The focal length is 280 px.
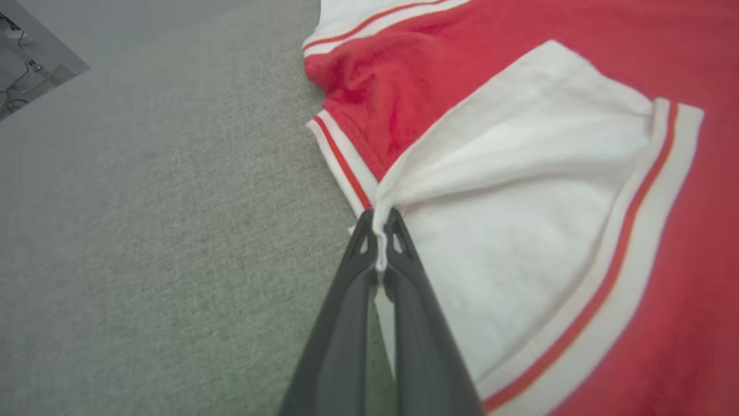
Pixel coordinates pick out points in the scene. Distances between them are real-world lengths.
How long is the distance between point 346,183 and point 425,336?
7.5 centimetres

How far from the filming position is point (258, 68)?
175 millimetres

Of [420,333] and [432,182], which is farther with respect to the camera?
[432,182]

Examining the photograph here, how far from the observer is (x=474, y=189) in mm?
113

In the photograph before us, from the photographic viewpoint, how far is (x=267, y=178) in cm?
13.5

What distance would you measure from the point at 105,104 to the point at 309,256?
0.199 m

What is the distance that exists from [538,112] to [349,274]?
10.4 centimetres

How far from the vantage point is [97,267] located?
0.128 m

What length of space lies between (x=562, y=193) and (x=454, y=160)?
43mm

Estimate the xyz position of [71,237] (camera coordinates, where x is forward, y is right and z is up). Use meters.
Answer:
(0.139, -0.156, -0.020)

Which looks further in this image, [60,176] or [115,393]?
[60,176]

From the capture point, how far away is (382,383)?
0.094 m

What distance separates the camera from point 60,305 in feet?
0.405

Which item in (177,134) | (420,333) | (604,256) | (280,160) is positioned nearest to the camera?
(420,333)

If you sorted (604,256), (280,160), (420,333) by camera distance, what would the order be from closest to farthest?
(420,333), (604,256), (280,160)

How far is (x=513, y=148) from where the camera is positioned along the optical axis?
0.112 meters

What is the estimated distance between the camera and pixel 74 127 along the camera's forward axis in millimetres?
184

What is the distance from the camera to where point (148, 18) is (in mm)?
414

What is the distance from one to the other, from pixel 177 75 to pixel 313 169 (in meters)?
0.138

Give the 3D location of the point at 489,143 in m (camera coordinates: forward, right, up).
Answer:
(0.114, 0.049, 0.023)

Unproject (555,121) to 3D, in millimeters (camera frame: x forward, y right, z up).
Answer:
(115, 78, 32)

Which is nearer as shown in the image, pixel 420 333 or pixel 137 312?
pixel 420 333

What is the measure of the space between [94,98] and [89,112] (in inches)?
0.66
